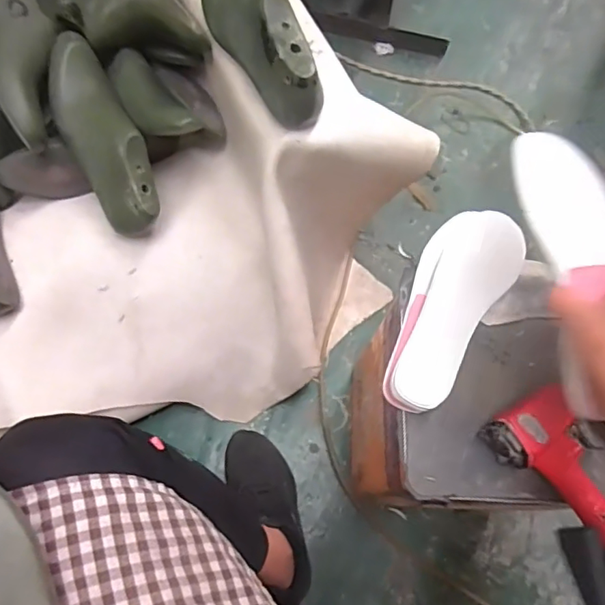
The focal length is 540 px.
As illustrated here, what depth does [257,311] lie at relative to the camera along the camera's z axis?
0.85 meters

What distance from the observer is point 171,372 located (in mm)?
804

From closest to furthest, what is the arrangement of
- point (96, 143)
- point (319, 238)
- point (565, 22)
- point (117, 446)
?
1. point (117, 446)
2. point (96, 143)
3. point (319, 238)
4. point (565, 22)

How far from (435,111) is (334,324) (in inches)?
19.59

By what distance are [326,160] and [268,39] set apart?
0.15 m

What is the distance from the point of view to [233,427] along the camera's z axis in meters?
0.89

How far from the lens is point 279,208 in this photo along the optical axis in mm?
692

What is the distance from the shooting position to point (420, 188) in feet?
3.46

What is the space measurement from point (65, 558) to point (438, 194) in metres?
0.90

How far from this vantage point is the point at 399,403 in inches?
21.67

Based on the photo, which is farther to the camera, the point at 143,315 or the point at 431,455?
the point at 143,315

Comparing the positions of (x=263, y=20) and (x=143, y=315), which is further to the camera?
(x=143, y=315)

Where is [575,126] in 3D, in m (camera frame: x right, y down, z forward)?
(0.549, -0.348, 1.132)

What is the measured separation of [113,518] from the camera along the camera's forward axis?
0.39 meters

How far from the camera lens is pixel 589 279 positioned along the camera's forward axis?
46.7cm

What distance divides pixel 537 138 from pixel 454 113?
66.8 centimetres

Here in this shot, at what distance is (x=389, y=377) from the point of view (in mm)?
557

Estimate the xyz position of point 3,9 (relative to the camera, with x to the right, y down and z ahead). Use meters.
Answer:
(-0.374, -0.363, 0.713)

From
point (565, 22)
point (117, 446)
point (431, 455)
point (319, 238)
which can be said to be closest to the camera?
point (117, 446)

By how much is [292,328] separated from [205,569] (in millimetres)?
411

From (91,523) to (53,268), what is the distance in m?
0.46

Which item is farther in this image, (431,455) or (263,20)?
(263,20)

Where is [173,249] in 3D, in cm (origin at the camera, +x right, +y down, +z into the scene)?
(-18.6, -7.3, 79.0)
